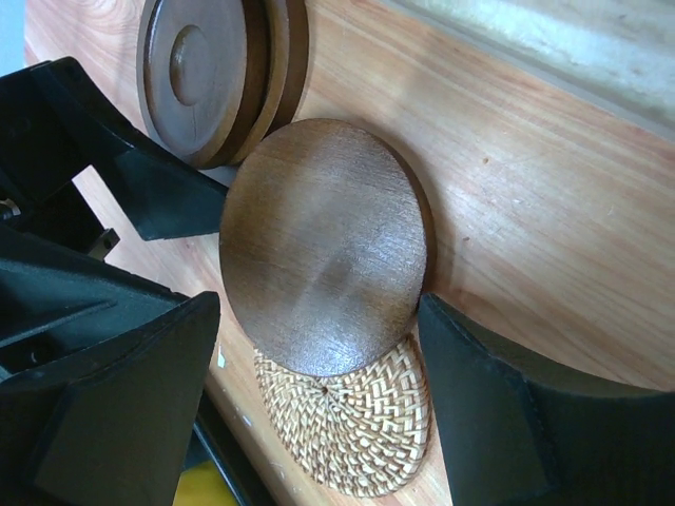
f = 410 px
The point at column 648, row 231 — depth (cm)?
The depth is 11.1 cm.
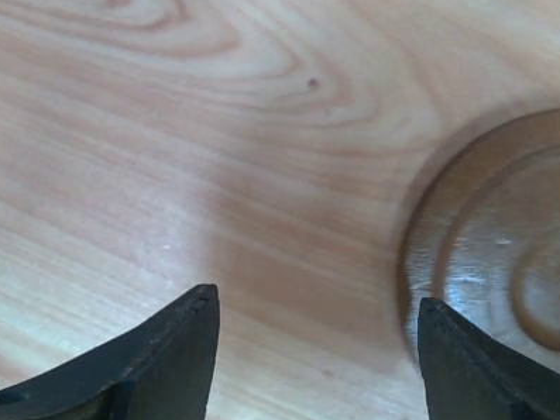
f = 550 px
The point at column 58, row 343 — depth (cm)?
The depth is 17.7 cm.
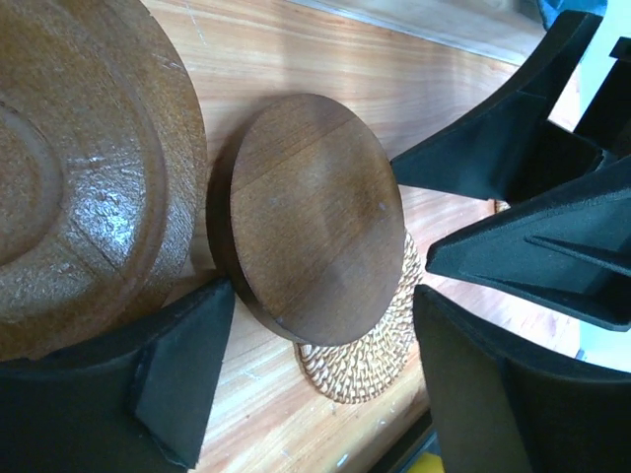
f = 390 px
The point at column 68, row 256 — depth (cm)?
The depth is 9.5 cm.
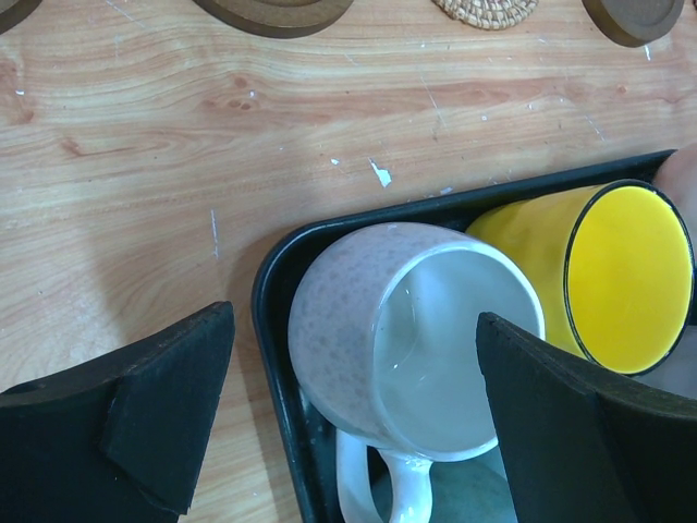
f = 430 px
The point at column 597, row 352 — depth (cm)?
The depth is 20.5 cm.
